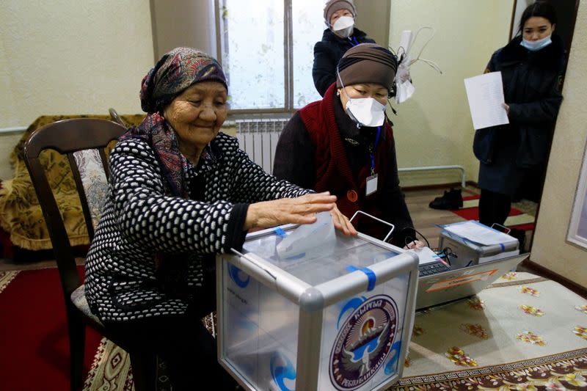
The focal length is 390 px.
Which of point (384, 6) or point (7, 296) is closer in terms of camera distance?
point (7, 296)

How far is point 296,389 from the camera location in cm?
62

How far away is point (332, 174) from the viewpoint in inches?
56.6

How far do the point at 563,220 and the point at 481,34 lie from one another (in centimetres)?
255

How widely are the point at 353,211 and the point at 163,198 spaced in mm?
820

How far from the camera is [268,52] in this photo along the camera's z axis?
3.35 meters

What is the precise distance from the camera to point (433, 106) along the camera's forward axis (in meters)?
4.02

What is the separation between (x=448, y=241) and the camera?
1445mm

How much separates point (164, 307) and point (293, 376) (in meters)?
0.41

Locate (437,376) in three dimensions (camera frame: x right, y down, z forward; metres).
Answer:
(0.40, 0.51, 1.11)

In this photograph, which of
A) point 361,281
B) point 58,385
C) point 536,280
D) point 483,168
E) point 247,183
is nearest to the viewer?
point 361,281

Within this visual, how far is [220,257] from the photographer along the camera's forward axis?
0.76 metres

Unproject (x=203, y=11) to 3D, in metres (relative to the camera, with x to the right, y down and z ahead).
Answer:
(-0.70, -1.43, 3.06)

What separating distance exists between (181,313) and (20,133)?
8.97 ft

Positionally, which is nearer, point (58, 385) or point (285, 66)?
point (58, 385)

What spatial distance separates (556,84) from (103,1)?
10.1ft

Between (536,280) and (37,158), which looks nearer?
(37,158)

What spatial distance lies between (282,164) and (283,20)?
2293 mm

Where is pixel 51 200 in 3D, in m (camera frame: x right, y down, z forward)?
(-0.71, 0.02, 1.16)

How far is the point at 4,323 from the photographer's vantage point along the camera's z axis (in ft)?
5.98

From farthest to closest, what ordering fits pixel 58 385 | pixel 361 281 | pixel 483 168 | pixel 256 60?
pixel 256 60 > pixel 483 168 > pixel 58 385 > pixel 361 281

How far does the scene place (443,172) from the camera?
14.1ft

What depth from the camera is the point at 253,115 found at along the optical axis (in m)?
3.51
